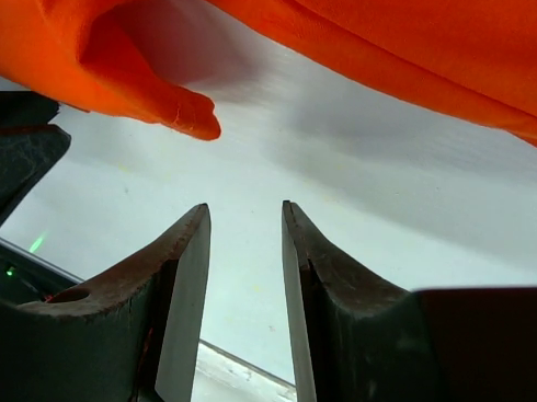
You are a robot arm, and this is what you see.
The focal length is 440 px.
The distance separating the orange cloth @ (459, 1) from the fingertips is ninety millimetres.
